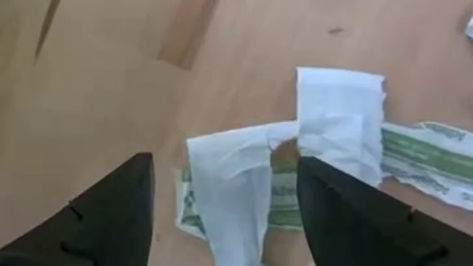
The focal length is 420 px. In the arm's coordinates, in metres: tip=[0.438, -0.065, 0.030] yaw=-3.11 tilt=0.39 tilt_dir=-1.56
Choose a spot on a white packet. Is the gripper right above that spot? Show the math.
White packet: at (341, 95)
Where the gripper would land: (226, 168)
Gap right in the picture ≈ 0.033 m
Gap up in the picture ≈ 0.021 m
Picture right, in the arm's axes = (cos(yaw), sin(yaw)) = (cos(-3.11), sin(-3.11)) = (-1.000, -0.032)
Picture up, in the arm's axes = (-sin(yaw), cos(yaw)) = (0.032, -1.000)
Move = gap right × picture right + gap up × picture up = 0.033 × (-1.000, -0.032) + 0.021 × (0.032, -1.000) = (-0.032, -0.022) m
Goal = tip + move = (0.438, -0.065) + (-0.032, -0.022) = (0.406, -0.087) m
Length of the move = √((-0.032)² + (-0.022)²) = 0.039 m
Lined up (within 0.02 m)? 0.039 ≥ 0.02, so no
